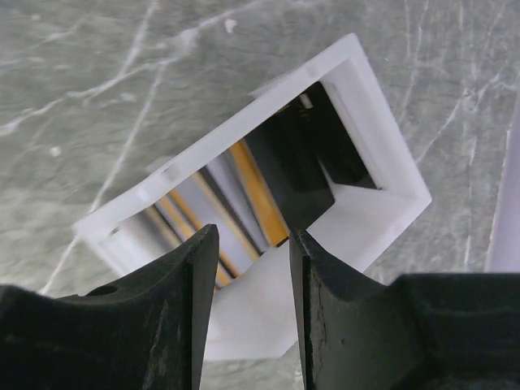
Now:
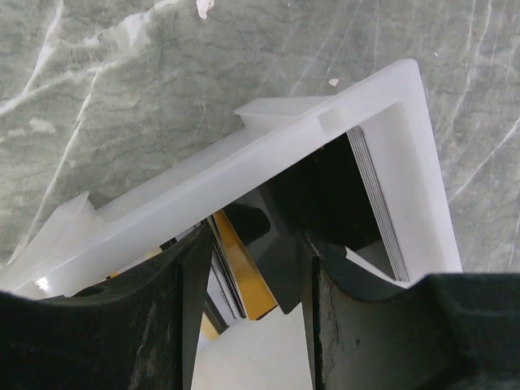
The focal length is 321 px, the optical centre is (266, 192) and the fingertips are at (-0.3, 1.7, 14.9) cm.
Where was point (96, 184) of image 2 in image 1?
[159, 138]
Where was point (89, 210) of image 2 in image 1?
[154, 156]
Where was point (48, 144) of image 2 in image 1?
[131, 109]
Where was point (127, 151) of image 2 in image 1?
[179, 117]
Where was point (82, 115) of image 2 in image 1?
[153, 91]
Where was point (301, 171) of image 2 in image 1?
[297, 128]
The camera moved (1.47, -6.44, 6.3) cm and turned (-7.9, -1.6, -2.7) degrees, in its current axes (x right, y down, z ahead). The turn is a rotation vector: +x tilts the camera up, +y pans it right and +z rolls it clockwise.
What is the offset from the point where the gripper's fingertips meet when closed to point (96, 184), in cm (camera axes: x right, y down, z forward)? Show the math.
Match in image 1: (159, 138)
Lens distortion: small
Corrected for the turn = (159, 138) rotated by (7.9, 1.6, 2.7) degrees = (169, 87)
Parallax in y = 87 - 184 = -97 px
Pixels from centre = 87 - 192 = -105 px
Depth = (focal length * move down - pixels from centre * move ahead) / parallax = (321 * (-6.44) - (-105) * 6.3) / (-97) = (-2067.24 - (-661.5)) / (-97) = -1405.74 / (-97) = 14.5 cm
Right of the camera = (x - centre x) * depth / focal length = (96 - 266) * 14.5 / 321 = -7.7 cm
Down from the camera = (y - centre y) * depth / focal length = (184 - 192) * 14.5 / 321 = -0.4 cm
Offset = (right, down, depth) - fingertips = (-7.7, -0.4, 14.5) - (-0.3, 1.7, 14.9) = (-7.4, -2.1, -0.4) cm
Is that point where the fingertips would close? no
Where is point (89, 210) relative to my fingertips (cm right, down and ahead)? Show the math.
Match in image 1: (154, 156)
Lens distortion: small
Corrected for the turn = (154, 156) rotated by (7.9, 1.6, 2.7) degrees = (164, 106)
Parallax in y = 106 - 210 = -104 px
Pixels from centre = 106 - 192 = -86 px
Depth = (focal length * move down - pixels from centre * move ahead) / parallax = (321 * (-6.44) - (-86) * 6.3) / (-104) = (-2067.24 - (-541.8)) / (-104) = -1525.44 / (-104) = 14.7 cm
Right of the camera = (x - centre x) * depth / focal length = (89 - 266) * 14.7 / 321 = -8.1 cm
Down from the camera = (y - centre y) * depth / focal length = (210 - 192) * 14.7 / 321 = 0.8 cm
Offset = (right, down, depth) - fingertips = (-8.1, 0.8, 14.7) - (-0.3, 1.7, 14.9) = (-7.8, -0.9, -0.2) cm
Is that point where the fingertips would close? no
